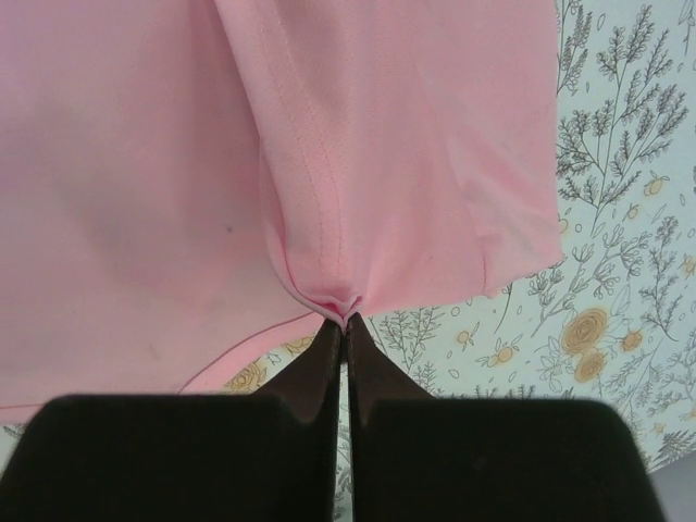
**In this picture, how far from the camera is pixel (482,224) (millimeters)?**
215 mm

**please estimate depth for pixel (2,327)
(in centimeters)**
18.5 cm

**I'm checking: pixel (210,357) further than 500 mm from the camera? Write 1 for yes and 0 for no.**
0

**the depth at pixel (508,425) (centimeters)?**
3.2 cm

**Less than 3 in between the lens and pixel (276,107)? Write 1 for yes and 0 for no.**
0

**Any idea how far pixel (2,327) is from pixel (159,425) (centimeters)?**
20.5 cm

